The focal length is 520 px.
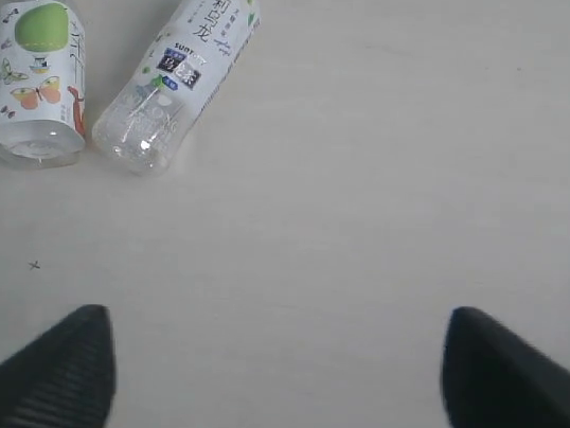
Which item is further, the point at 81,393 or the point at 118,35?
the point at 118,35

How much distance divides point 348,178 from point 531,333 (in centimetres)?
18.0

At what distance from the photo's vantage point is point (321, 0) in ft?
1.586

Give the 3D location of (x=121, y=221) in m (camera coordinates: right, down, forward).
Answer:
(-0.136, 0.007, 0.435)

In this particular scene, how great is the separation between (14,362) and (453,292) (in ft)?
1.197

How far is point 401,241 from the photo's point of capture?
42.0cm

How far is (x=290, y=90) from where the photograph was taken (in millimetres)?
460

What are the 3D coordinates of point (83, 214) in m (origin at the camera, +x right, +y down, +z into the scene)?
(-0.169, 0.000, 0.438)

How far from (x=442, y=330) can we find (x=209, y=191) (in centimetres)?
21.5

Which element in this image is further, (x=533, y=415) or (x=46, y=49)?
(x=46, y=49)

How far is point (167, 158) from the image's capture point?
0.413m

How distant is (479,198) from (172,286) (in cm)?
25.7

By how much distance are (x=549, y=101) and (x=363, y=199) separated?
0.589 ft

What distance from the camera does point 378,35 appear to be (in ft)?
1.544

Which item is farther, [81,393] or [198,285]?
[198,285]

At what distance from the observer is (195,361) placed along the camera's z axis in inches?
15.81

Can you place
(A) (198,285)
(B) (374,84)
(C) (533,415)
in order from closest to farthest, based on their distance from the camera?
(C) (533,415) → (A) (198,285) → (B) (374,84)

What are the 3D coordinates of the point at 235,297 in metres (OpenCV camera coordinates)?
(-0.039, 0.066, 0.413)

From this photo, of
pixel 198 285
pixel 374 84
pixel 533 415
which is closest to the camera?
pixel 533 415

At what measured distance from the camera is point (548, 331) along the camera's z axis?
15.61 inches

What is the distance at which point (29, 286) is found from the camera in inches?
16.67

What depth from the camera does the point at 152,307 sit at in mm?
414

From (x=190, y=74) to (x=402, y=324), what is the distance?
0.833 ft
